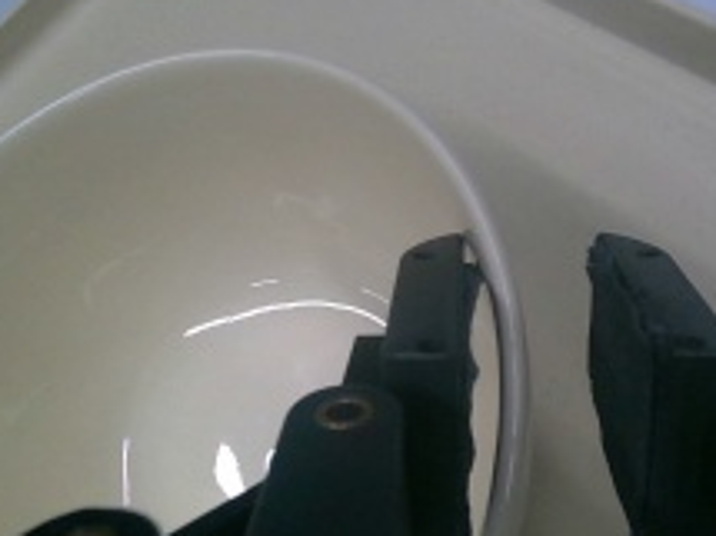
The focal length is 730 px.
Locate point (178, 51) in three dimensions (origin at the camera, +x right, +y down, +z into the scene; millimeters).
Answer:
(-54, -67, 232)

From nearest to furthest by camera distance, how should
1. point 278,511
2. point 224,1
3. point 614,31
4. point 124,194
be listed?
point 278,511 < point 124,194 < point 614,31 < point 224,1

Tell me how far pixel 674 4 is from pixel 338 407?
13.0 cm

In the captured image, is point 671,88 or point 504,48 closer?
point 671,88

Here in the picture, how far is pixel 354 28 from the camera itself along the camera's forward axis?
20.5 centimetres

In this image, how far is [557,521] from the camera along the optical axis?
5.32 inches

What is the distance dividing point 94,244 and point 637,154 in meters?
0.114

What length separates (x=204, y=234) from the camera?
154 mm

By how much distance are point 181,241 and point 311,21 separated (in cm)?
9.1

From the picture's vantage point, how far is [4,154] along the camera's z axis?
122 millimetres

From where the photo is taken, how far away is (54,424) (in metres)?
0.156

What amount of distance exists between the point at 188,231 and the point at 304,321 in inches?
1.28

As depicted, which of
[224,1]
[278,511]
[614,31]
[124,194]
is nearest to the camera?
[278,511]

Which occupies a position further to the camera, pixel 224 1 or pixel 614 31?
pixel 224 1

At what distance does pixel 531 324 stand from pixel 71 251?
9.1 centimetres

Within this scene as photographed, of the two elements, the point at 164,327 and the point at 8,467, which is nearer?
the point at 8,467

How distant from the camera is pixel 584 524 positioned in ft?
0.436

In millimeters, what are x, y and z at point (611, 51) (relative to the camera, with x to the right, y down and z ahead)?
(61, -52, 166)

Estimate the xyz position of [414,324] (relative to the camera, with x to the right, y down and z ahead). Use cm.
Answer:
(0.6, 0.6, 7.7)

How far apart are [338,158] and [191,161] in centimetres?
2.9

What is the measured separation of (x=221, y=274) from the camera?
16.3cm

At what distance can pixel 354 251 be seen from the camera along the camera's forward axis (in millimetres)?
149

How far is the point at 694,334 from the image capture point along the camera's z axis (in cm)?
7.4
